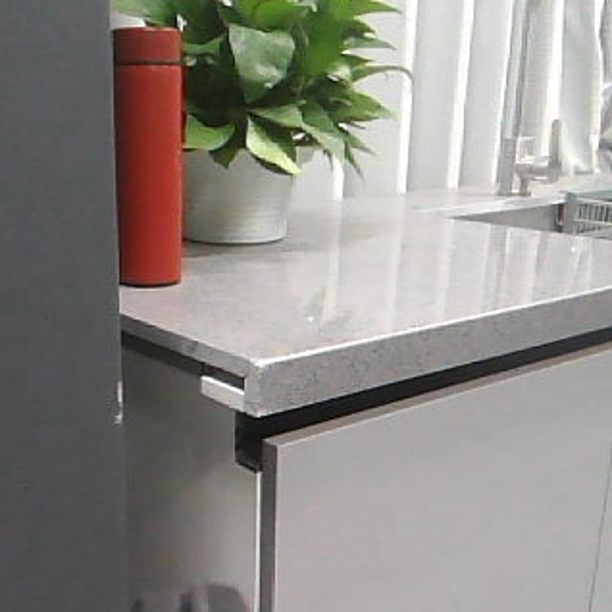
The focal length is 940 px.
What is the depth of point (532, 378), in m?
0.886
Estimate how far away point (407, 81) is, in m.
1.616
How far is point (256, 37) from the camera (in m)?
1.016
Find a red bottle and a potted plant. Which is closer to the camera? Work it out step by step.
Red bottle: at (149, 153), depth ≈ 88.9 cm
Potted plant: at (251, 85), depth ≈ 102.3 cm
Comparison: 88.9 < 102.3
Closer to the camera: red bottle
